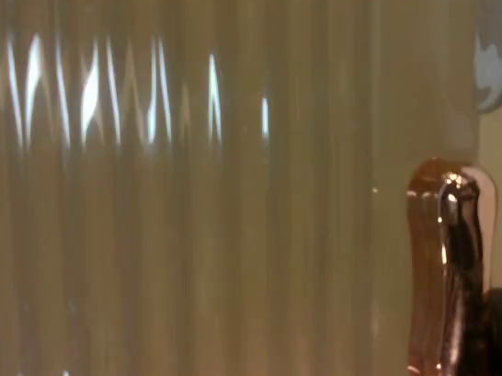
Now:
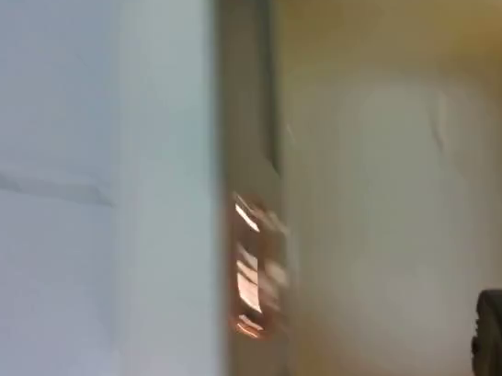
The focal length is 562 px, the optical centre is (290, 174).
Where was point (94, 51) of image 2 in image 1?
out of view
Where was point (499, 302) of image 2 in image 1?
on the gripper
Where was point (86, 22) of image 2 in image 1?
out of view
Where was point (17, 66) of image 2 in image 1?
out of view
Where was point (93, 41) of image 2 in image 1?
out of view
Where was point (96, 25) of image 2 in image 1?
out of view
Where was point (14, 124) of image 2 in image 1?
out of view
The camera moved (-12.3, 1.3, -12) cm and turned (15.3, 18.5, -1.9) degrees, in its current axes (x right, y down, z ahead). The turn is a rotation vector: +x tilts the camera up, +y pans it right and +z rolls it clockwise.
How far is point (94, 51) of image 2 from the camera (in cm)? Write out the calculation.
In image 1: out of view, so can't triangulate
Depth ~ 52.1 cm
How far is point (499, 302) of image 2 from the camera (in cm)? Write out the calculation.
In image 1: it moves with the camera, so can't triangulate
Depth ~ 10.9 cm
